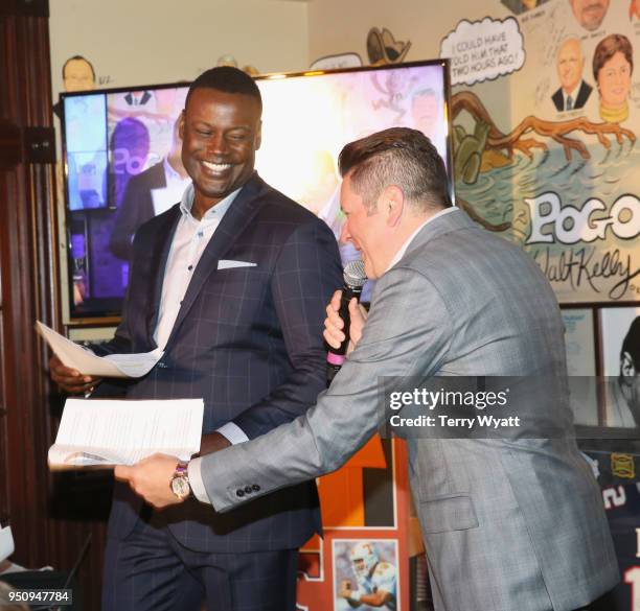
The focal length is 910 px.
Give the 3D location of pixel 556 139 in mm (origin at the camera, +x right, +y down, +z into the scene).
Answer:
(866, -608, 3334)

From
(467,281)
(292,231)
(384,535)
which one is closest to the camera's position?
(467,281)

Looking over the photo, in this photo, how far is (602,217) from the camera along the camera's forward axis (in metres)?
3.19

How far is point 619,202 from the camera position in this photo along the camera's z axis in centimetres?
312

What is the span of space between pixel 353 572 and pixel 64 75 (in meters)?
2.56

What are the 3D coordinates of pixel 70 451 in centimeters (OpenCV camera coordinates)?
(-49, 29, 180)

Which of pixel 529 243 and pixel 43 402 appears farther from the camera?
pixel 43 402

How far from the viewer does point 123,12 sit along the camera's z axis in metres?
4.23

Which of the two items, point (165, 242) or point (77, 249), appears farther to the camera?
point (77, 249)

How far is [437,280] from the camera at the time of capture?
4.86 feet

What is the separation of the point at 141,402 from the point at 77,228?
197 centimetres

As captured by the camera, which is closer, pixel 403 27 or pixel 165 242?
pixel 165 242

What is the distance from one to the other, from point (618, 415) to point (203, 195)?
1361 millimetres

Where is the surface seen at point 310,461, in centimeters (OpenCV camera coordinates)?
(-2, 27, 158)

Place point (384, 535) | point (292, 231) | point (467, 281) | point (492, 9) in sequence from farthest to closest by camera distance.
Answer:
1. point (492, 9)
2. point (384, 535)
3. point (292, 231)
4. point (467, 281)

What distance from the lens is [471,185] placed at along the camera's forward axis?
3707 millimetres

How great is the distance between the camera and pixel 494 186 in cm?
361

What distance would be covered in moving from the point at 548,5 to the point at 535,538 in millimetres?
2472

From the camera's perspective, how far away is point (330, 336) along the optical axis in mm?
1896

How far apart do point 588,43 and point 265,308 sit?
1812 millimetres

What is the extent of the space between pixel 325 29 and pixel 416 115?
1321 mm

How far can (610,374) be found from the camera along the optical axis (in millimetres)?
3154

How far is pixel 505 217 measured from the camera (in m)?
3.56
